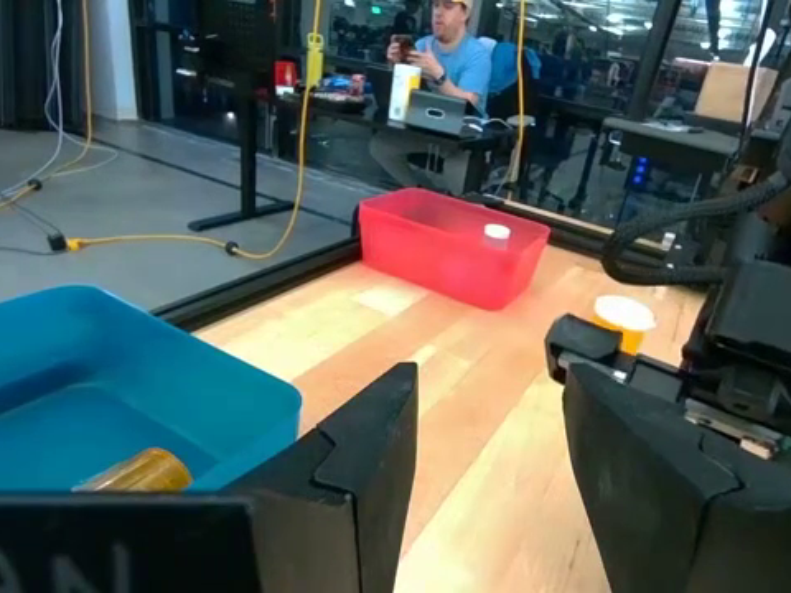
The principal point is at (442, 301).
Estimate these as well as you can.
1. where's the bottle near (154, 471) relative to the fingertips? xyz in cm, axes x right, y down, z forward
(-13.6, 5.5, 12.1)
